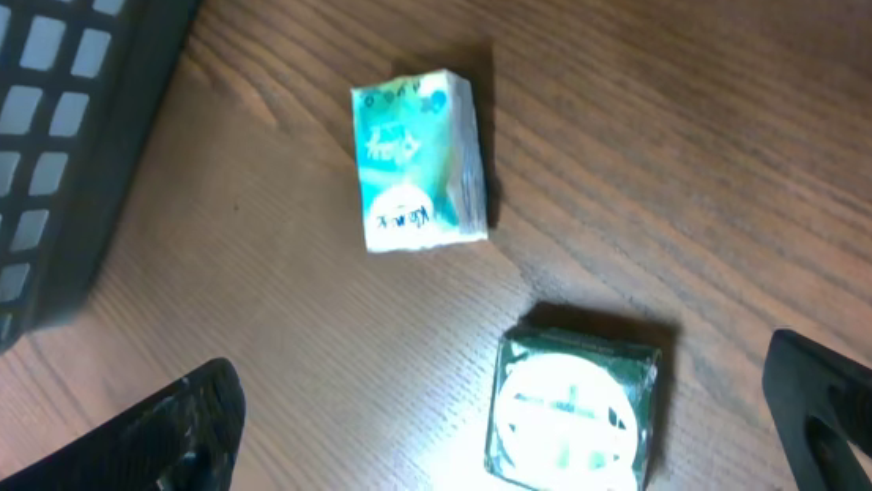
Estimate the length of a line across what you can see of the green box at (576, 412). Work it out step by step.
Real size ≈ 6.3 cm
Edge pixels: (492, 402), (653, 422)
Size in pixels = √((653 − 492)² + (422 − 402)²) = 162 px
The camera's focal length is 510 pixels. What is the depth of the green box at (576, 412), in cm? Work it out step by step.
Depth = focal length × real size / size in pixels = 510 × 6.3 / 162 = 19.8 cm
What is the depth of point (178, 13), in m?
0.301
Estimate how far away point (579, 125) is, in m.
0.223
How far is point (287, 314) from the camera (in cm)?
28.5
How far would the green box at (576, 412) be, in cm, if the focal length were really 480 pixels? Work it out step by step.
Depth = focal length × real size / size in pixels = 480 × 6.3 / 162 = 18.7 cm
